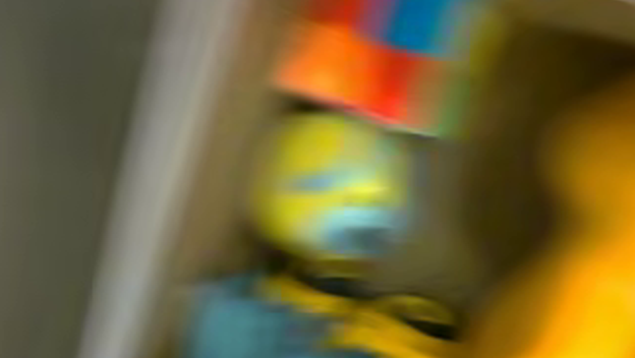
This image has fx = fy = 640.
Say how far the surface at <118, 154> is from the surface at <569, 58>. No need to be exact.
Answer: Around 21 cm
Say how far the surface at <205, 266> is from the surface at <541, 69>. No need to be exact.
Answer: Around 15 cm
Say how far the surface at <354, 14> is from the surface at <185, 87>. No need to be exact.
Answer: Around 6 cm
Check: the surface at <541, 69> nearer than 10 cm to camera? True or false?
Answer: False
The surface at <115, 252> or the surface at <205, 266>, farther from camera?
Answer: The surface at <115, 252>
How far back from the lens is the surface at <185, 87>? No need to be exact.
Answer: Around 21 cm
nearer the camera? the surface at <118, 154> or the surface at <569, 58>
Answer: The surface at <569, 58>
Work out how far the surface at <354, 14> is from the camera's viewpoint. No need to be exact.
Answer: Around 21 cm
